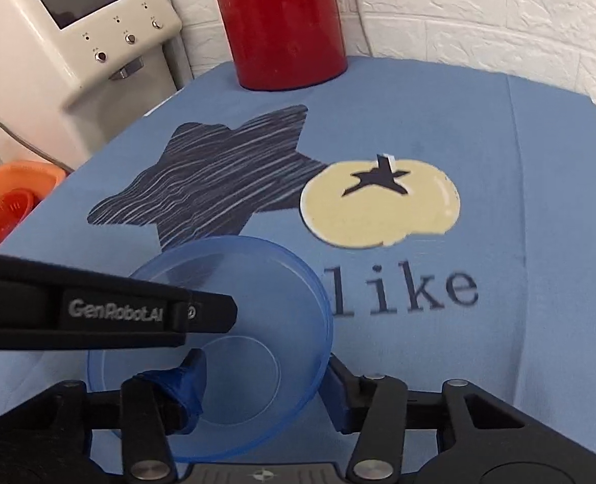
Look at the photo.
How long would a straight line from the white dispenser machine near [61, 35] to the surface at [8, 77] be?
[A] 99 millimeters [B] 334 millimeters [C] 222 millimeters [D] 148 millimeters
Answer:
D
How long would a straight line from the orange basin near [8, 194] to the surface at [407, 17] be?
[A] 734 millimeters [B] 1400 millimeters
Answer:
A
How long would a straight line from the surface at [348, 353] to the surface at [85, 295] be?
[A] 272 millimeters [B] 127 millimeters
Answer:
B
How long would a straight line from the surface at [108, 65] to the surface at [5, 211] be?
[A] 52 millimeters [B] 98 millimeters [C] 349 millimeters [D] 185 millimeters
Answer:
C
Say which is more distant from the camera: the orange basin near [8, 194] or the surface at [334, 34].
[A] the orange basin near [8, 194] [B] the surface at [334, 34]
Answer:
A
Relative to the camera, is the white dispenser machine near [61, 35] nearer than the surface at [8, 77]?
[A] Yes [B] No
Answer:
A
